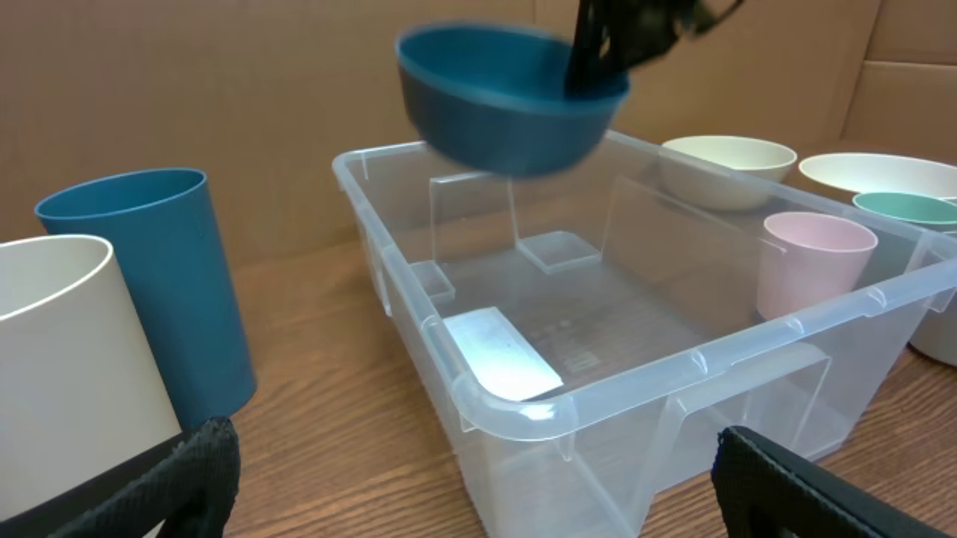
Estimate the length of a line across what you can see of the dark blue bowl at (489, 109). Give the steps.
Physical size: about 12.7 cm
Opposite edges: (401, 77), (609, 121)
Size in pixels = sqrt((609 - 401)^2 + (121 - 77)^2) = 213 px
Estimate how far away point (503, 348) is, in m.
0.39
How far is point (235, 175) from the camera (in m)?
0.53
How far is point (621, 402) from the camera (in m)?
0.17
